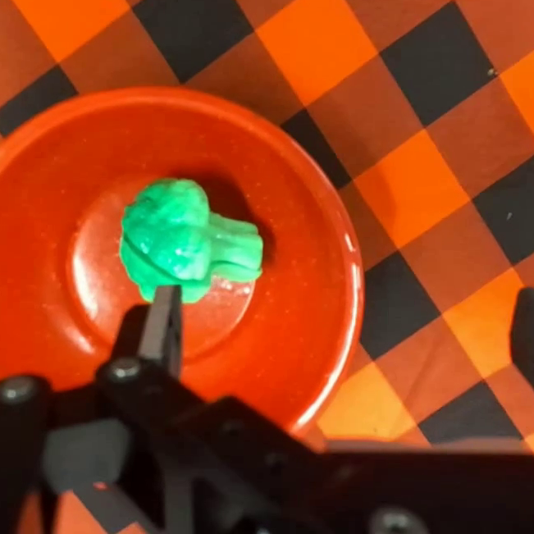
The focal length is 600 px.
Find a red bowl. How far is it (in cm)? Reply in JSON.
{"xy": [38, 290], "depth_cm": 27.1}
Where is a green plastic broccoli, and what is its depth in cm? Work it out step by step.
Position in the image: (188, 245)
Opposite edges: (122, 239), (262, 242)
Span in pixels = √((262 - 122)² + (242 - 239)²) = 140 px
Actual span ≈ 5.9 cm
Distance = focal length · actual span / span in pixels = 600 · 5.9 / 140 = 25.3 cm
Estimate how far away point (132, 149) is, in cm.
25.5
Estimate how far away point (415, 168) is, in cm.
27.9
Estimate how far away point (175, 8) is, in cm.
26.3
